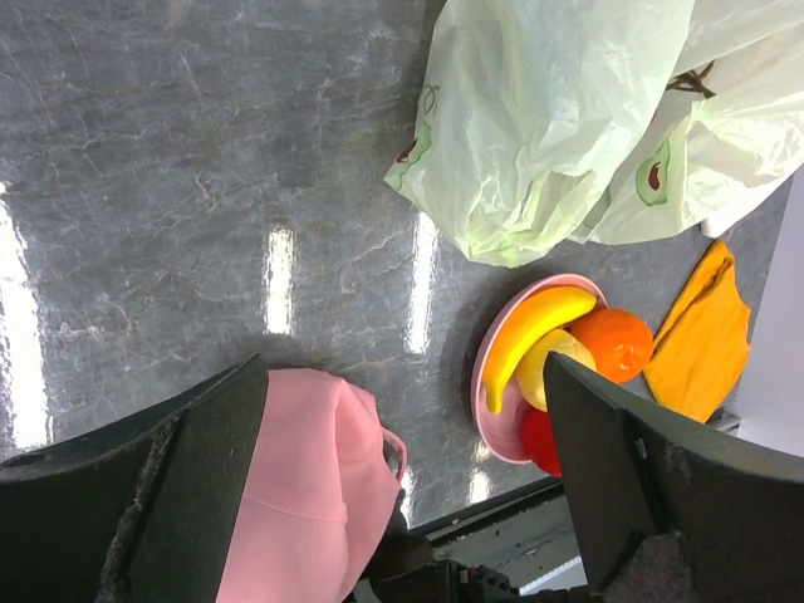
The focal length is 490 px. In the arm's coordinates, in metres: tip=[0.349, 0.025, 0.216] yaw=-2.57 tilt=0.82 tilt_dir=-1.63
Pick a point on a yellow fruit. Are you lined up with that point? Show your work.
Yellow fruit: pixel (557, 307)
Going straight down, the gripper lands at: (233, 266)
Error right in the image: about 0.284 m
Error up in the image: about -0.063 m
Image right, in the arm's axes = (cos(yaw), sin(yaw)) = (cos(-2.57), sin(-2.57)) = (-0.841, -0.541)
Image up, in the arm's axes = (-sin(yaw), cos(yaw)) = (0.541, -0.841)
Move = error right * image right + error up * image up = 0.284 * (-0.841, -0.541) + (-0.063) * (0.541, -0.841) = (-0.273, -0.101) m
Target = tip + move = (0.349, 0.025) + (-0.273, -0.101) = (0.076, -0.076) m
Length of the move = sqrt((-0.273)^2 + (-0.101)^2) = 0.291 m
Lined up (within 0.02 m)? 0.291 >= 0.02, so no
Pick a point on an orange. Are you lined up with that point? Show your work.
Orange: pixel (616, 336)
Going straight down, the gripper lands at: (233, 266)
Error right in the image: about 0.347 m
Error up in the image: about -0.096 m
Image right, in the arm's axes = (cos(yaw), sin(yaw)) = (cos(-2.57), sin(-2.57)) = (-0.841, -0.541)
Image up, in the arm's axes = (-sin(yaw), cos(yaw)) = (0.541, -0.841)
Move = error right * image right + error up * image up = 0.347 * (-0.841, -0.541) + (-0.096) * (0.541, -0.841) = (-0.344, -0.107) m
Target = tip + move = (0.349, 0.025) + (-0.344, -0.107) = (0.005, -0.082) m
Length of the move = sqrt((-0.344)^2 + (-0.107)^2) = 0.360 m
Lined up (within 0.02 m)? 0.360 >= 0.02, so no
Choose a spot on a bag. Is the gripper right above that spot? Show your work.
Bag: pixel (543, 93)
Going straight down, the gripper lands at: (233, 266)
Error right in the image: about 0.159 m
Error up in the image: about 0.103 m
Image right, in the arm's axes = (cos(yaw), sin(yaw)) = (cos(-2.57), sin(-2.57)) = (-0.841, -0.541)
Image up, in the arm's axes = (-sin(yaw), cos(yaw)) = (0.541, -0.841)
Move = error right * image right + error up * image up = 0.159 * (-0.841, -0.541) + 0.103 * (0.541, -0.841) = (-0.078, -0.173) m
Target = tip + move = (0.349, 0.025) + (-0.078, -0.173) = (0.271, -0.148) m
Length of the move = sqrt((-0.078)^2 + (-0.173)^2) = 0.190 m
Lined up (within 0.02 m)? 0.190 >= 0.02, so no
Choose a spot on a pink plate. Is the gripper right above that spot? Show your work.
Pink plate: pixel (498, 430)
Going straight down, the gripper lands at: (233, 266)
Error right in the image: about 0.241 m
Error up in the image: about -0.189 m
Image right, in the arm's axes = (cos(yaw), sin(yaw)) = (cos(-2.57), sin(-2.57)) = (-0.841, -0.541)
Image up, in the arm's axes = (-sin(yaw), cos(yaw)) = (0.541, -0.841)
Move = error right * image right + error up * image up = 0.241 * (-0.841, -0.541) + (-0.189) * (0.541, -0.841) = (-0.305, 0.029) m
Target = tip + move = (0.349, 0.025) + (-0.305, 0.029) = (0.044, 0.054) m
Length of the move = sqrt((-0.305)^2 + 0.029^2) = 0.306 m
Lined up (within 0.02 m)? 0.306 >= 0.02, so no
